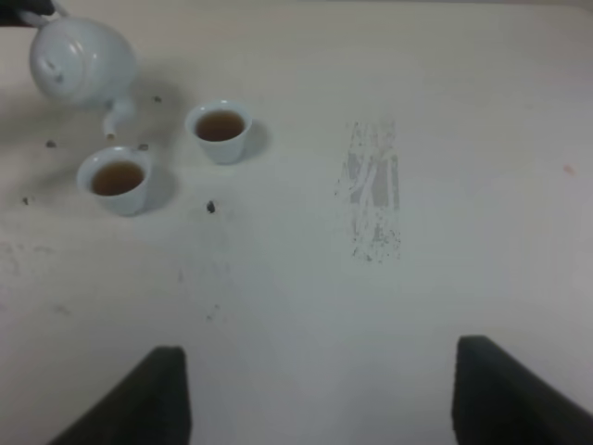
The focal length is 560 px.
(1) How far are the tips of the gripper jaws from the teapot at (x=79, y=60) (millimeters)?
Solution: About 360 millimetres.
